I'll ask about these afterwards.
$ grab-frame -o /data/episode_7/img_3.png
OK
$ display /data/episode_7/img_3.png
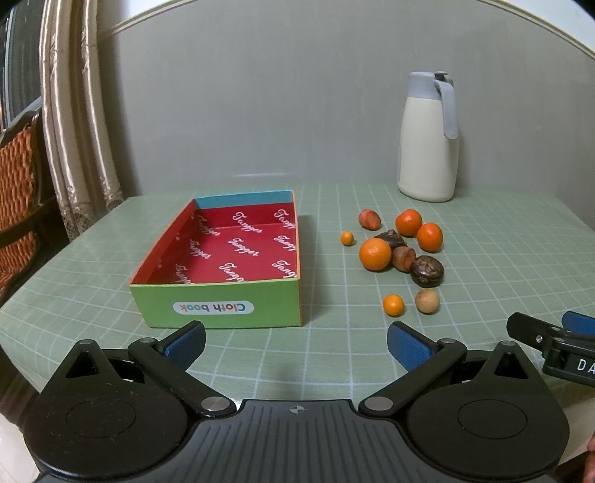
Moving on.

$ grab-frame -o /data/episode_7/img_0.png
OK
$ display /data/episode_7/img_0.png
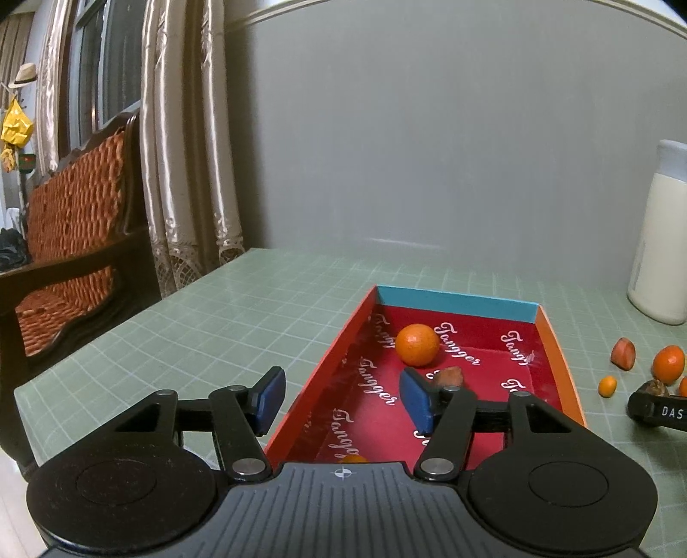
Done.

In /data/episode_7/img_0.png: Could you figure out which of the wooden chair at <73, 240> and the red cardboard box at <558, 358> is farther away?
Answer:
the wooden chair
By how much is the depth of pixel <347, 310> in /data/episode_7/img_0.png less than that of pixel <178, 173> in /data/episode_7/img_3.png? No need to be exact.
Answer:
303 millimetres
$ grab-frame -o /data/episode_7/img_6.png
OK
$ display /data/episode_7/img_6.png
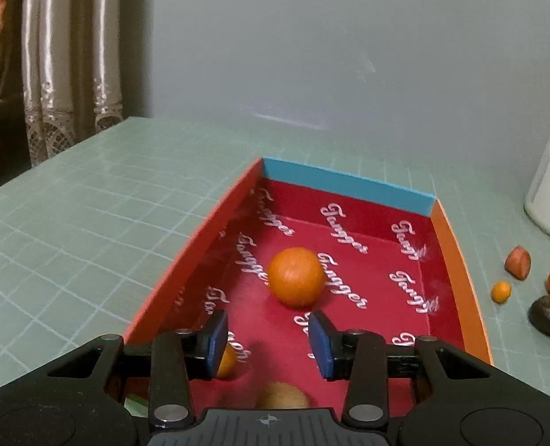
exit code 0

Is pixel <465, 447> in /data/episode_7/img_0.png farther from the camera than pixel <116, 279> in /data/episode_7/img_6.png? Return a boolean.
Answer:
false
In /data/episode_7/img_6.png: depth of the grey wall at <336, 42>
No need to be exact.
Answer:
466 millimetres
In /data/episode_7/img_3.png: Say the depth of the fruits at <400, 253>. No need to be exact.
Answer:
314 millimetres
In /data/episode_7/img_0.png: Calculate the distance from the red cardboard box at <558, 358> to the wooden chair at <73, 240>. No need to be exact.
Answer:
1234 millimetres
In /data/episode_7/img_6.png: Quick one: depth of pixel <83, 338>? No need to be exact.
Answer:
174 millimetres
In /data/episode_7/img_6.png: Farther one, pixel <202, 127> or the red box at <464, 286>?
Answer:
pixel <202, 127>
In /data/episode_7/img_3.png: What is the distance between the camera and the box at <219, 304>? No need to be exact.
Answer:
240 millimetres
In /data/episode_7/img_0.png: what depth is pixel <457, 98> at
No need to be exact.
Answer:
429 millimetres
